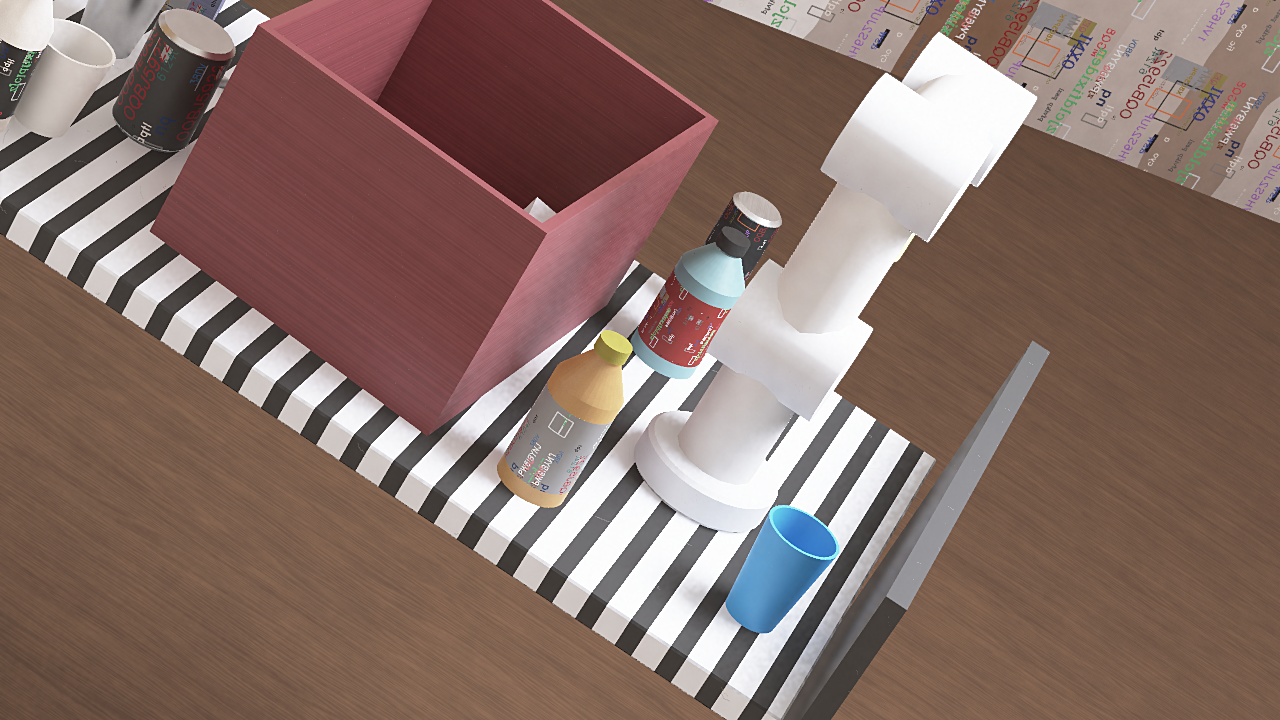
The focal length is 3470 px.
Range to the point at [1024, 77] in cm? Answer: around 650 centimetres
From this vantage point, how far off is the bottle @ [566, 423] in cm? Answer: around 288 centimetres
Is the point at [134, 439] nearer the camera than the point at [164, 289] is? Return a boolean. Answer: false
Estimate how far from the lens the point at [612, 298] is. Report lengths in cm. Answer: around 329 centimetres
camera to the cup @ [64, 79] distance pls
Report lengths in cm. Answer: around 297 centimetres
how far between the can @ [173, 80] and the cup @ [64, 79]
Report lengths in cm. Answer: around 11 centimetres
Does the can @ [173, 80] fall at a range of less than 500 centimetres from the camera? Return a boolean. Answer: true
